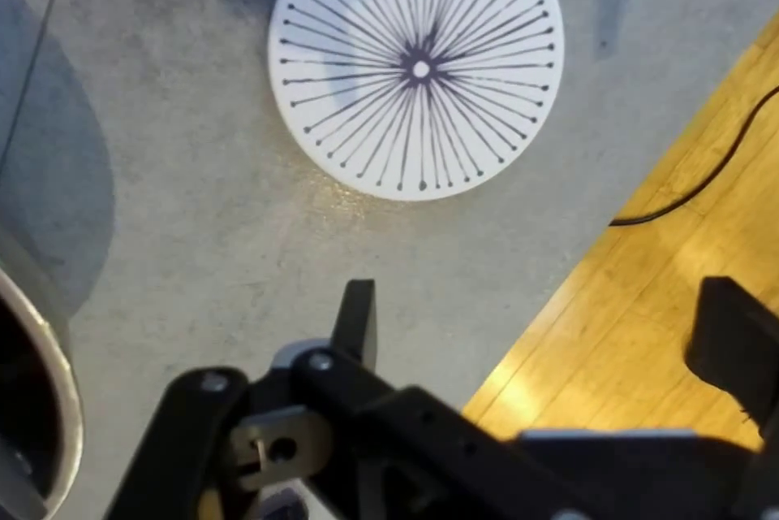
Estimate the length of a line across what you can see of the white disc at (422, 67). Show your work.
Real size ≈ 10.6 cm
Opposite edges: (268, 67), (561, 67)
Size in pixels = 561 − 268 = 293 px
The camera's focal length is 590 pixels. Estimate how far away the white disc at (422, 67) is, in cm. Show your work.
Depth = focal length × real size ÷ size in pixels = 590 × 10.6 ÷ 293 = 21.3 cm
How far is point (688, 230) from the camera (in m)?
1.237
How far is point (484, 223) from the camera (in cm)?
25.3
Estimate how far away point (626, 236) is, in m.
1.214
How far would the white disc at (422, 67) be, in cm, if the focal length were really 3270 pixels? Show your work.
Depth = focal length × real size ÷ size in pixels = 3270 × 10.6 ÷ 293 = 118.3 cm
